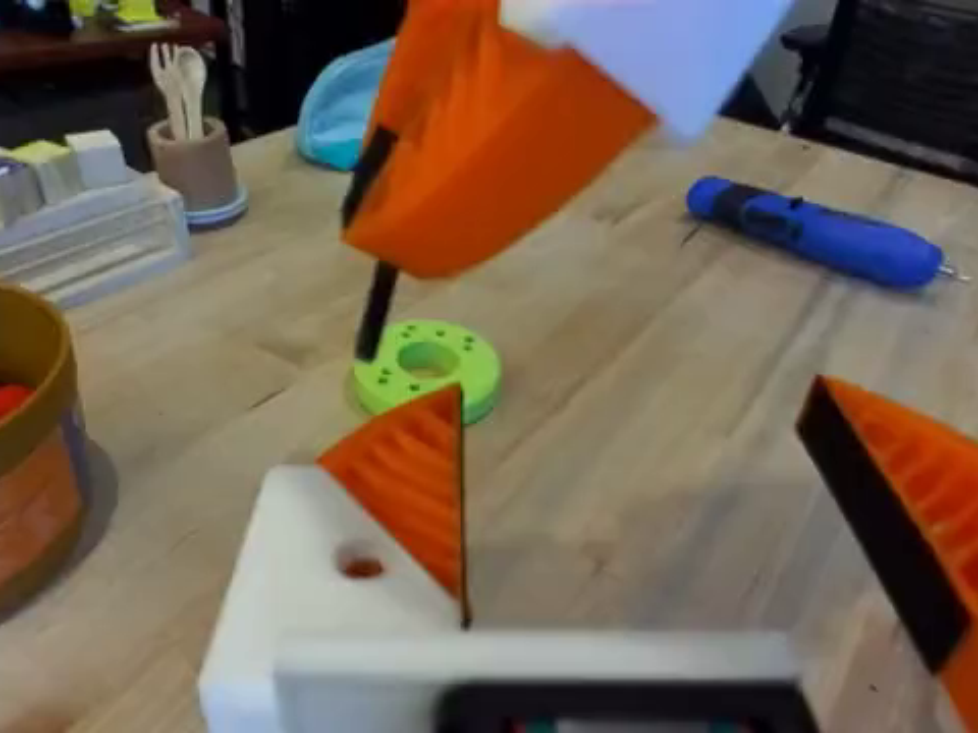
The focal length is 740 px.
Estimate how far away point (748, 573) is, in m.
0.359
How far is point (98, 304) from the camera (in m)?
0.498
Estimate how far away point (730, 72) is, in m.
0.097
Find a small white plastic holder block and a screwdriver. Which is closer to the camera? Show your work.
Small white plastic holder block: at (100, 155), depth ≈ 51.0 cm
Screwdriver: at (852, 243), depth ≈ 58.5 cm
Compare the depths: 51.0 < 58.5
Closer: small white plastic holder block
